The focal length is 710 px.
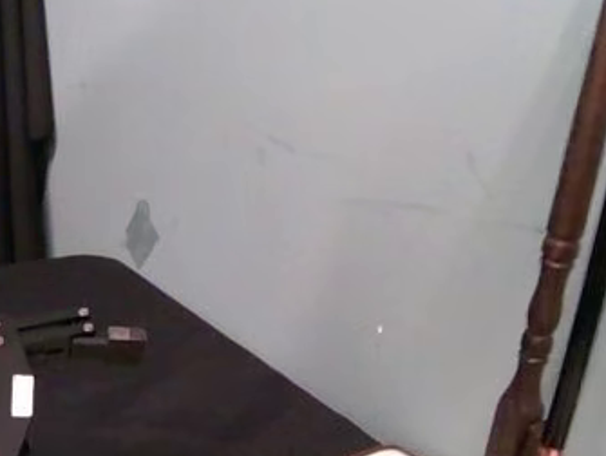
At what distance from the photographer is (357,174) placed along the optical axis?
0.514m

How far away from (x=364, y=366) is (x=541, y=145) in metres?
0.204

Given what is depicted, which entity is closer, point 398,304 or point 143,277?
point 398,304

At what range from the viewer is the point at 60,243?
2.990ft

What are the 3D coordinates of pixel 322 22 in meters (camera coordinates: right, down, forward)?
(0.013, -0.147, 0.523)

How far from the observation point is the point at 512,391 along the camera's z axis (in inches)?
12.28

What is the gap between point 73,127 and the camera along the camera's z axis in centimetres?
84.3

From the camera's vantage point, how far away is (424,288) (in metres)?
0.481

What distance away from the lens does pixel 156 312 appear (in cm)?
61.7

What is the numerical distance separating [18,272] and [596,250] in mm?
564

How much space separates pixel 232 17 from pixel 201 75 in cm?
6.4

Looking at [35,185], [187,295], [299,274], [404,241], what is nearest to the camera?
[404,241]

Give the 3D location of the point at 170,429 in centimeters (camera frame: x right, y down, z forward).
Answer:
(-9.0, 13.8, 47.4)

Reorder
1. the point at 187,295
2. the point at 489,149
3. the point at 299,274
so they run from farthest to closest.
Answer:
the point at 187,295, the point at 299,274, the point at 489,149

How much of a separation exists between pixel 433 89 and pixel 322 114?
0.316 ft

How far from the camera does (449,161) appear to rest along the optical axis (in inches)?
18.08

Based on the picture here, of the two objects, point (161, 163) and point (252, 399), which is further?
point (161, 163)

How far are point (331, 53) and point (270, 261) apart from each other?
17.5 cm

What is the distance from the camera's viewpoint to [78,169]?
84.8 cm

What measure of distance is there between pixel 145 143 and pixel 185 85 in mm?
95

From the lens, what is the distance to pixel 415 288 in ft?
1.593

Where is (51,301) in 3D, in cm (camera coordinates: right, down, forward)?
(-23.2, 6.7, 63.1)

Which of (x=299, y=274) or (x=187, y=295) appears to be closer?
(x=299, y=274)
